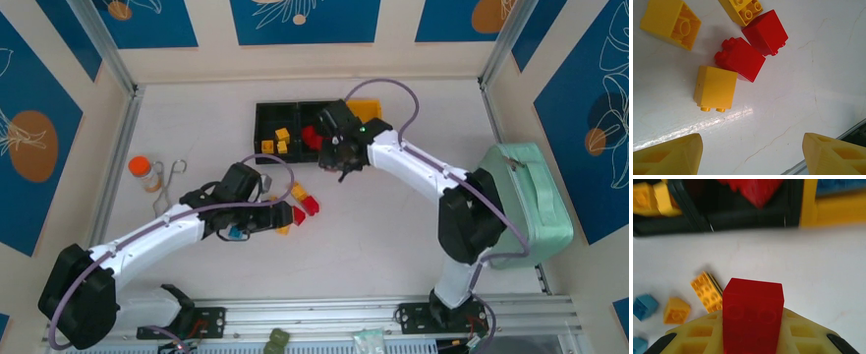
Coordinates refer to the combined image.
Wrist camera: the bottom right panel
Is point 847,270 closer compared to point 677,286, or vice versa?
point 847,270

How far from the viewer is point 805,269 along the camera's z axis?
190 millimetres

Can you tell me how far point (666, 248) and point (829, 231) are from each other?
9.85 inches

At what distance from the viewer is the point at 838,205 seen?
0.443 ft

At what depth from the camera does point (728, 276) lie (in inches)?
8.59

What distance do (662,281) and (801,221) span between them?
0.797ft

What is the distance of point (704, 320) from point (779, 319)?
1.57 inches

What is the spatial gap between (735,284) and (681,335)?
3.4cm

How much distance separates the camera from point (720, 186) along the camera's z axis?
0.673 ft

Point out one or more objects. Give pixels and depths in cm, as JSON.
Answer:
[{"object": "table", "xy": [822, 274], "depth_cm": 18.5}, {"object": "yellow bin", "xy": [836, 212], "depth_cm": 13.9}, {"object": "yellow plate", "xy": [707, 290], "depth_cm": 20.6}, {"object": "red brick", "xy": [753, 312], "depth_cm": 7.3}]

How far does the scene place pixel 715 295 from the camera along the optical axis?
20.4cm

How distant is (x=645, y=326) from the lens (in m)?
0.271

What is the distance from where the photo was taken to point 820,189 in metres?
0.152

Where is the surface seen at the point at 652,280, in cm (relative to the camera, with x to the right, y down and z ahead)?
(-17.4, 2.5, 25.7)

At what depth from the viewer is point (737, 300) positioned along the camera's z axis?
0.072 m

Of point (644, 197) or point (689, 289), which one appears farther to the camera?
point (689, 289)

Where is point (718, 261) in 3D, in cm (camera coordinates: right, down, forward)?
(-4.7, -0.8, 22.0)

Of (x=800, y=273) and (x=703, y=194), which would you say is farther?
(x=800, y=273)
